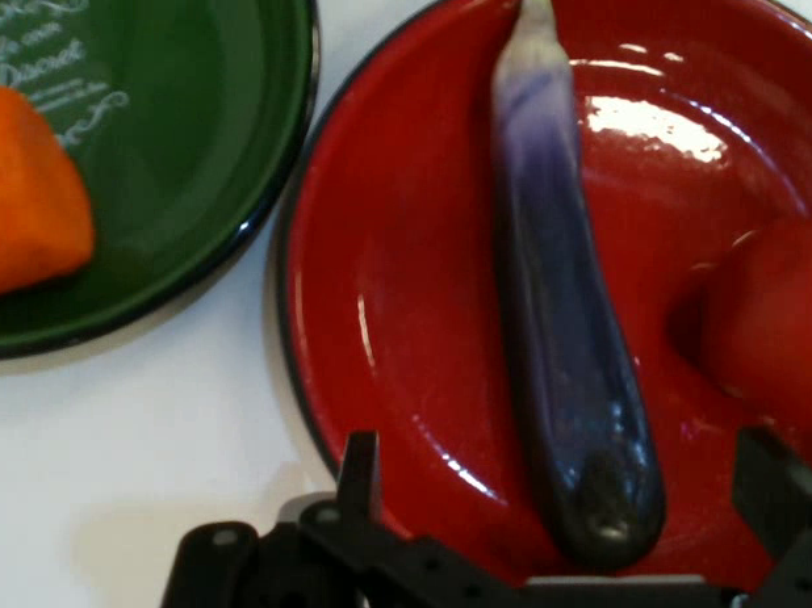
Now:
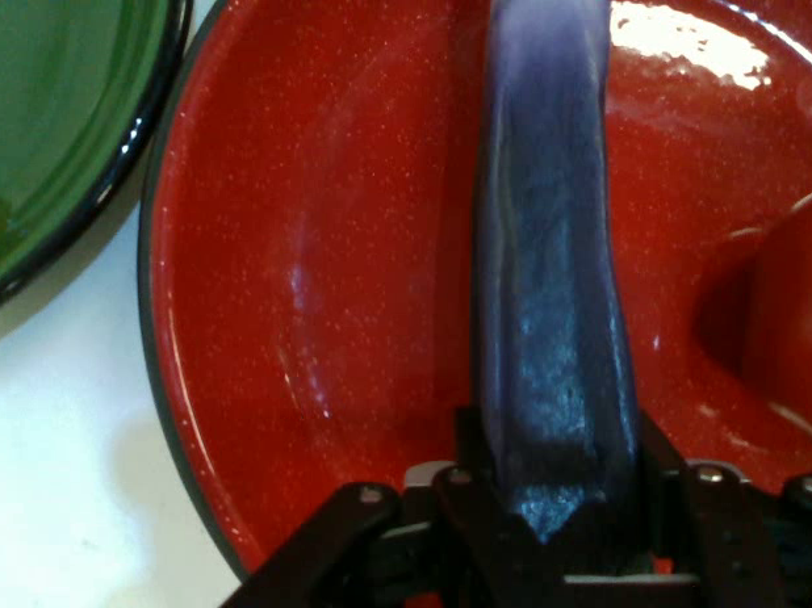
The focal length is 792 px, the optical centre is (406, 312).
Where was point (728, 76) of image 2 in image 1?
[689, 152]
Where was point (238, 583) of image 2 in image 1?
hidden
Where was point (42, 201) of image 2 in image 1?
[203, 229]
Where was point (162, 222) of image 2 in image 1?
[296, 240]
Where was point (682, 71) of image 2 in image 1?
[656, 147]
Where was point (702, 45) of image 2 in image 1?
[670, 129]
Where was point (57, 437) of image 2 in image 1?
[197, 403]
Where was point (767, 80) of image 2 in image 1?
[718, 155]
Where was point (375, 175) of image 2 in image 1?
[433, 217]
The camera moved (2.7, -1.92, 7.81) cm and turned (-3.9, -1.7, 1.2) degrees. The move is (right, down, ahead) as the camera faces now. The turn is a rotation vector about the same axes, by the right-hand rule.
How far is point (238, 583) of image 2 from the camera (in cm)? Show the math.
Same point in image 1: hidden, so can't triangulate
Estimated depth ≈ 21.6 cm
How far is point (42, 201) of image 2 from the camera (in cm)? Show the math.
Same point in image 1: (203, 229)
Lens distortion: small
With the camera's turn undone = (203, 229) rotated by (3.9, 1.7, -1.2) degrees = (224, 179)
Shift in x = 224 − 42 = 182 px
Pixels from centre = 224 − 406 = -182 px
Depth = (focal length × move right − pixels from centre × move ahead) ÷ shift = (792 × 2.7 − (-182) × 7.81) ÷ 182 = (2138.4 − (-1421.42)) ÷ 182 = 3559.82 ÷ 182 = 19.6 cm
